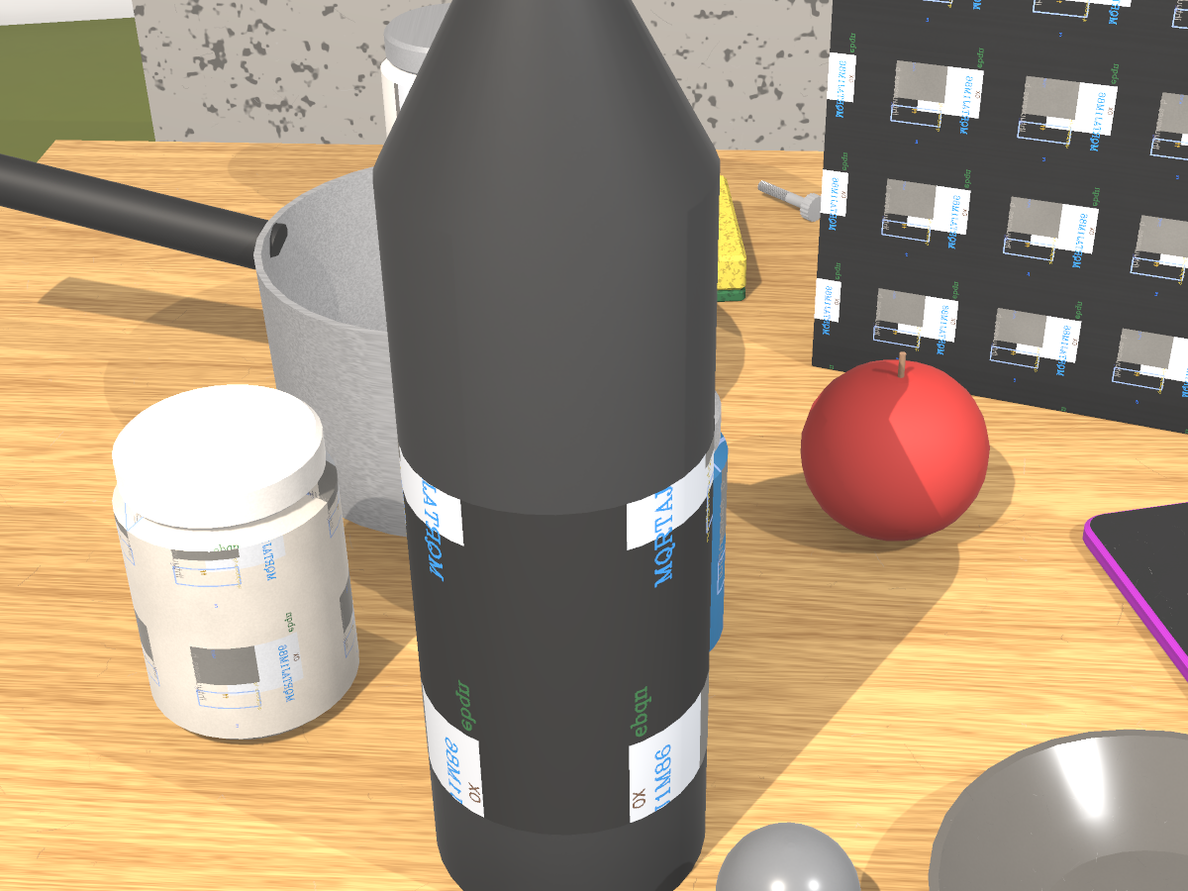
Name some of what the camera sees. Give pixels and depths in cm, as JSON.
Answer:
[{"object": "bolt", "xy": [804, 204], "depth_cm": 92.7}]

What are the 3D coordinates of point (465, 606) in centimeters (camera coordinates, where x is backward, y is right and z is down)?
(-47.0, -3.5, 4.4)

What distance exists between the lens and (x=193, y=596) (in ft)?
1.836

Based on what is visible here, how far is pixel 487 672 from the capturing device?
478 millimetres

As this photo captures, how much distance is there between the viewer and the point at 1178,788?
55.2cm

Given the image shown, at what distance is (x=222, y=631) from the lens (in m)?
0.567

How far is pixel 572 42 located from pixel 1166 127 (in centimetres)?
37.0

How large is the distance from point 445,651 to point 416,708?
133mm

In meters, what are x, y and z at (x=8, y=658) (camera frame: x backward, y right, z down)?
(-0.640, -0.217, 0.079)

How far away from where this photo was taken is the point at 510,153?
1.311 ft

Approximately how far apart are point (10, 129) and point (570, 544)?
8.366 ft

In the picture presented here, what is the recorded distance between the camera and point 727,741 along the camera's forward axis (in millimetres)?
596

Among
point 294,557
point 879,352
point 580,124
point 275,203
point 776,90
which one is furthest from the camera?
point 776,90

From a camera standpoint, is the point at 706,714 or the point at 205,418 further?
the point at 205,418

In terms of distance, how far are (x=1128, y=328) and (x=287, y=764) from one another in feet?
1.298

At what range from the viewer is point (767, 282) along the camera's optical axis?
2.874 feet

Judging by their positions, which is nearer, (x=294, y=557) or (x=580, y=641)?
(x=580, y=641)

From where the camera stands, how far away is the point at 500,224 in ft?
1.317
